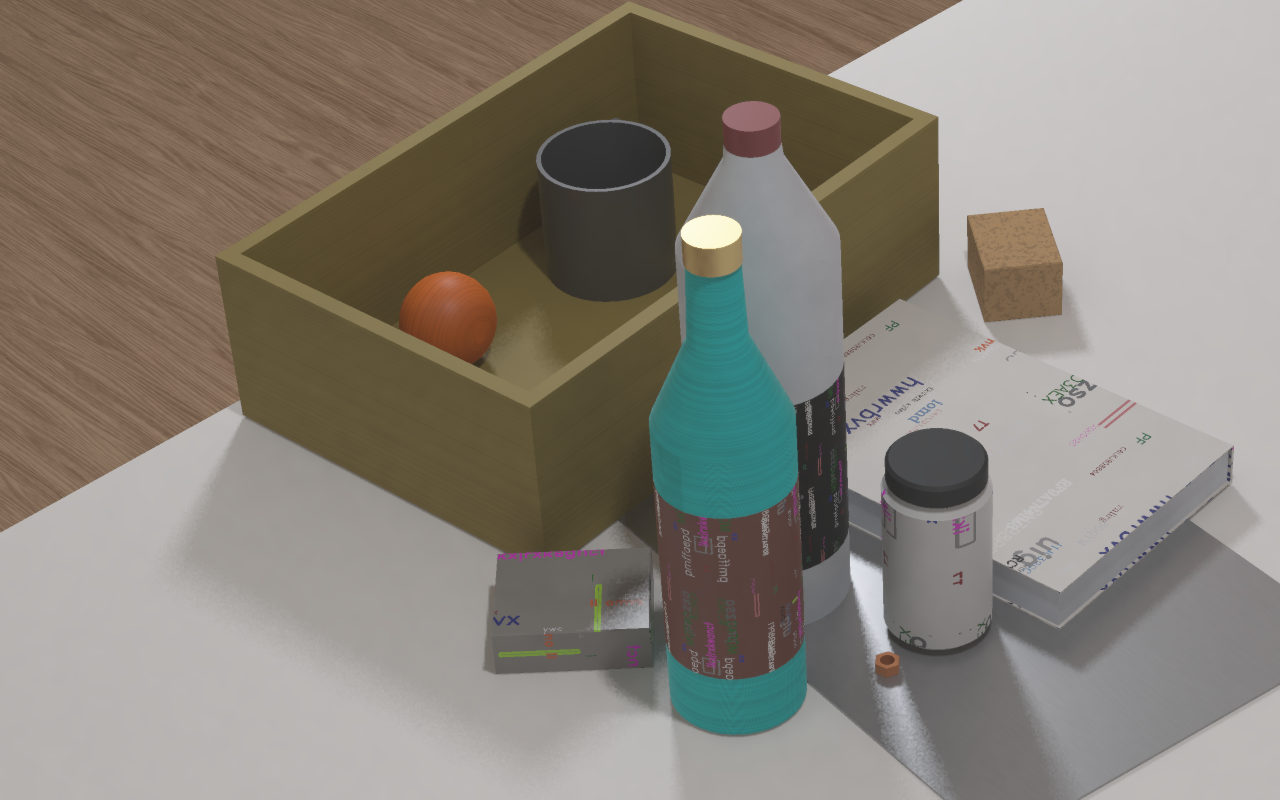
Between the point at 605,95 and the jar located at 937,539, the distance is 0.54 m.
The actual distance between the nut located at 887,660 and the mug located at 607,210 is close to 0.40 m.
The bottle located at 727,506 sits 1.58 m from the camera.
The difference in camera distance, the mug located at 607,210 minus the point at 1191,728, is 0.31 m.
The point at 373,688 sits 1.72 m from the camera.
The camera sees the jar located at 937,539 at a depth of 1.66 m.
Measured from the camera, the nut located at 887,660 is 1.71 m away.
